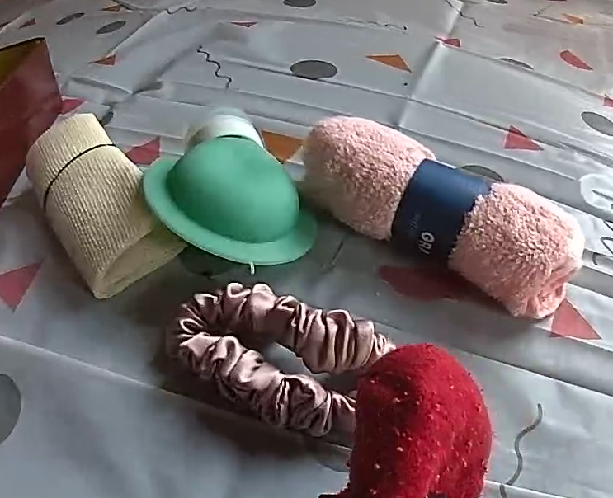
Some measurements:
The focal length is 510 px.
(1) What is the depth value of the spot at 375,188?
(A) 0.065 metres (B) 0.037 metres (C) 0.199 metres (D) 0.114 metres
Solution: (C) 0.199 metres
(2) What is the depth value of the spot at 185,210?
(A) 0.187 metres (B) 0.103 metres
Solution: (A) 0.187 metres
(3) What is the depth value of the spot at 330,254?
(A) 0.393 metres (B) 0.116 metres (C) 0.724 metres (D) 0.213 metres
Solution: (D) 0.213 metres
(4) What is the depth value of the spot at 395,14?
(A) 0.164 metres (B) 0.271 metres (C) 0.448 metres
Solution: (C) 0.448 metres
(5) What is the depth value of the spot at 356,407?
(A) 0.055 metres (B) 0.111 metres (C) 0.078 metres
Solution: (B) 0.111 metres
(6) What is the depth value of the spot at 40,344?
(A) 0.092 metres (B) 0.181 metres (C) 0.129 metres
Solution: (B) 0.181 metres
